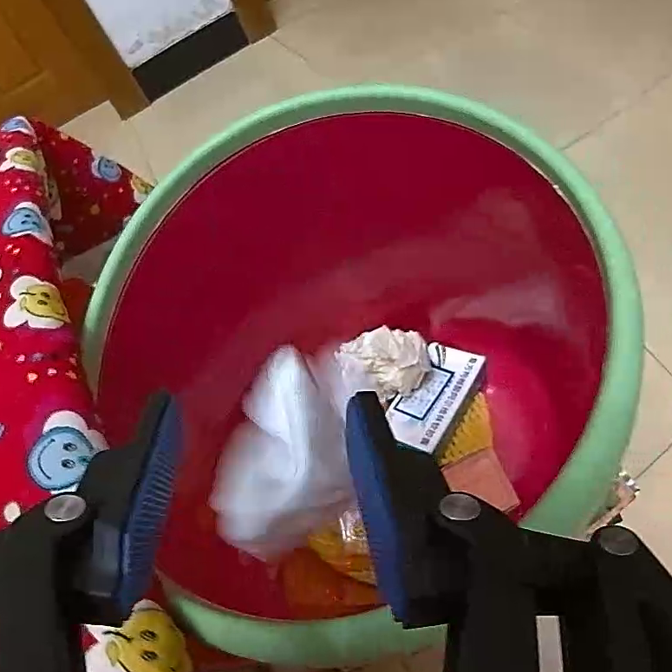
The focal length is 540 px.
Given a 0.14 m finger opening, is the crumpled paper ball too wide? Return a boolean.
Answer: False
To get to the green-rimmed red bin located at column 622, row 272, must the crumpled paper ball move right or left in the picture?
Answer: Right
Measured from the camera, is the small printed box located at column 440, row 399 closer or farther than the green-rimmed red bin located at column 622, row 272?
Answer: Farther
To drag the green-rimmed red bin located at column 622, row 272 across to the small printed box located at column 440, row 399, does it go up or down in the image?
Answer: Down
